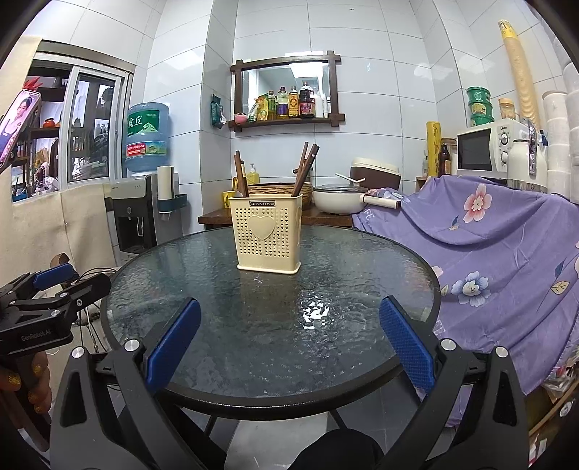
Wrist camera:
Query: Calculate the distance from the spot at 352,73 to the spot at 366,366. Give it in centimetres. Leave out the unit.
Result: 160.8
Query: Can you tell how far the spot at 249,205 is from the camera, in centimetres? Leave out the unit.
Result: 42.7
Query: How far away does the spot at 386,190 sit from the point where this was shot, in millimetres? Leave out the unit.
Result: 1071
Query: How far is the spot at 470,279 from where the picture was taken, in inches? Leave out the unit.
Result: 19.4
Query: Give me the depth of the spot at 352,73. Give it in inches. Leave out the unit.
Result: 46.5
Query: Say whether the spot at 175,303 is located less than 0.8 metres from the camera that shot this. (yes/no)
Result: yes
